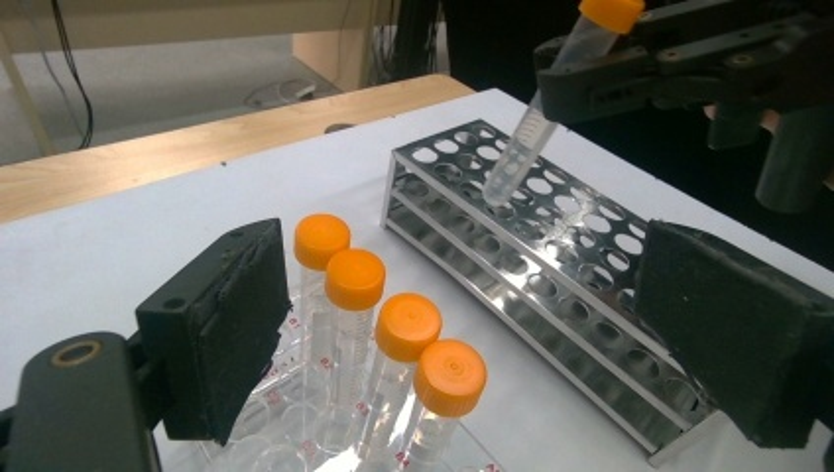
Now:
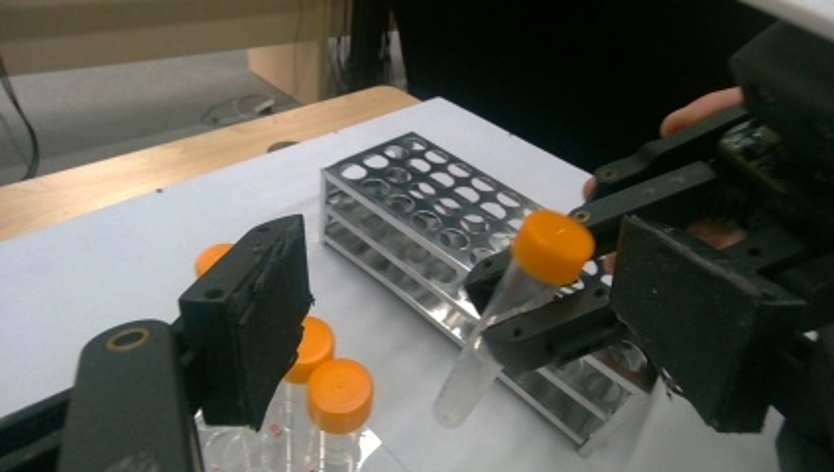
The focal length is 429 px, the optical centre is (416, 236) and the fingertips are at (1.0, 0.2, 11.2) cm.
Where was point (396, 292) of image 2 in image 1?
[459, 279]
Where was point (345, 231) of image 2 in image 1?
[409, 214]
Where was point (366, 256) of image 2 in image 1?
[427, 241]
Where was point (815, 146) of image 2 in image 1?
out of view
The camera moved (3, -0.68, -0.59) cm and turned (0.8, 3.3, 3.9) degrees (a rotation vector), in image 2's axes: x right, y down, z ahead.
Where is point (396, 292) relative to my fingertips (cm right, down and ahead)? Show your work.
Match in image 1: (459, 279)
Lens distortion: small
Without the rotation = (459, 279) rotated by (-0.8, -3.3, -3.9) degrees = (437, 283)
Shift in x = 437 - 396 = 41 px
Pixels from centre = 437 - 416 = 21 px
Depth = (focal length * move right - pixels from centre * move ahead) / shift = (429 * 3 - 21 * (-0.59)) / 41 = (1287 - (-12.39)) / 41 = 1299.39 / 41 = 31.7 cm
Right of the camera = (x - centre x) * depth / focal length = (396 - 416) * 31.7 / 429 = -1.5 cm
Down from the camera = (y - centre y) * depth / focal length = (292 - 236) * 31.7 / 429 = 4.1 cm
Offset = (right, down, depth) - fingertips = (-1.5, 4.1, 31.7) - (1.0, 0.2, 11.2) = (-2.5, 3.9, 20.5) cm
Between the fingers? no
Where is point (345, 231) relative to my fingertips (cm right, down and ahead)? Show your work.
Match in image 1: (409, 214)
Lens distortion: small
Without the rotation = (409, 214) rotated by (-0.8, -3.3, -3.9) degrees = (383, 221)
Shift in x = 383 - 345 = 38 px
Pixels from centre = 383 - 416 = -33 px
Depth = (focal length * move right - pixels from centre * move ahead) / shift = (429 * 3 - (-33) * (-0.59)) / 38 = (1287 - 19.47) / 38 = 1267.53 / 38 = 33.4 cm
Right of the camera = (x - centre x) * depth / focal length = (345 - 416) * 33.4 / 429 = -5.5 cm
Down from the camera = (y - centre y) * depth / focal length = (231 - 236) * 33.4 / 429 = -0.4 cm
Offset = (right, down, depth) - fingertips = (-5.5, -0.4, 33.4) - (1.0, 0.2, 11.2) = (-6.5, -0.6, 22.2) cm
Between the fingers? no
